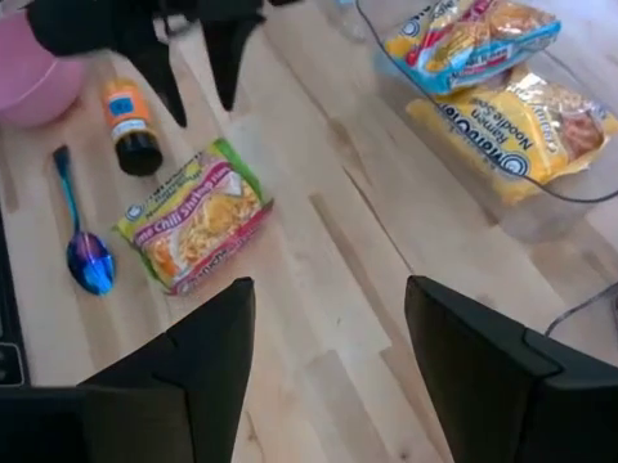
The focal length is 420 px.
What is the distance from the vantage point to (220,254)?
37.4 cm

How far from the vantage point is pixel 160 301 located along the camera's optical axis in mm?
396

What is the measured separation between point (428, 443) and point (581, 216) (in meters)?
0.221

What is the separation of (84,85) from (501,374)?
0.592 m

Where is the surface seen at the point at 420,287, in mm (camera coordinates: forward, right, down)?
(108, 28, 14)

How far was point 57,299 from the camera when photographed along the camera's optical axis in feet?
1.371

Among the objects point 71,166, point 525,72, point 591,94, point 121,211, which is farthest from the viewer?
point 71,166

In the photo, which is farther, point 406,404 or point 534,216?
point 534,216

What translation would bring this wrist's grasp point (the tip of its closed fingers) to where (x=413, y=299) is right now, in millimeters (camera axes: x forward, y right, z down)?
(4, 20, 0)

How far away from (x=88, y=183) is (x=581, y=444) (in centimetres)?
50.5

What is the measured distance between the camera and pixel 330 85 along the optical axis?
448 mm

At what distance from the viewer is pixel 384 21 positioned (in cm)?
46.5

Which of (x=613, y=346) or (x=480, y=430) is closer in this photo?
(x=480, y=430)

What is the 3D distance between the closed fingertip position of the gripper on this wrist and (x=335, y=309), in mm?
258

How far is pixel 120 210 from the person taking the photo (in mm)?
442

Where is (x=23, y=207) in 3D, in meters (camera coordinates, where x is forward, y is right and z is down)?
(0.471, -0.327, -0.027)

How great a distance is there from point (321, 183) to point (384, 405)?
205 mm

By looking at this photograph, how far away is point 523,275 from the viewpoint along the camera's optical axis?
34.2cm

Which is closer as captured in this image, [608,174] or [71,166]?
[608,174]

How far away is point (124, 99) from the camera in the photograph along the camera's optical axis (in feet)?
1.448

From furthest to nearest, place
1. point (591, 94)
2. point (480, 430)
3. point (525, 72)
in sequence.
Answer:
point (591, 94), point (525, 72), point (480, 430)

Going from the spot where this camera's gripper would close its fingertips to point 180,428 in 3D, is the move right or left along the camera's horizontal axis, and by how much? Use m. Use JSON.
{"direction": "left", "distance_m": 0.026}

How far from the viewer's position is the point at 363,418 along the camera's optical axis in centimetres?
32.8

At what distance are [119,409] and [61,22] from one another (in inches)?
10.31

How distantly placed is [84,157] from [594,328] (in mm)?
527

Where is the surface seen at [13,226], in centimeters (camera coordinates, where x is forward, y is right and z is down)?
(46.3, -33.4, -0.5)

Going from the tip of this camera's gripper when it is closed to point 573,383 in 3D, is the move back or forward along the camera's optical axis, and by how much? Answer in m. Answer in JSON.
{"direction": "back", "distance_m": 0.050}
